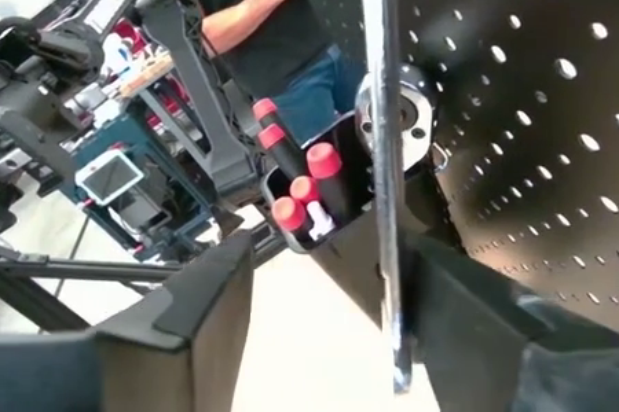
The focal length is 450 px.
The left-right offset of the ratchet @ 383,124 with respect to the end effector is 0.9 centimeters to the right.
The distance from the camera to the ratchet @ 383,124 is 9.0 centimeters.
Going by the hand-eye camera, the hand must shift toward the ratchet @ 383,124 up.
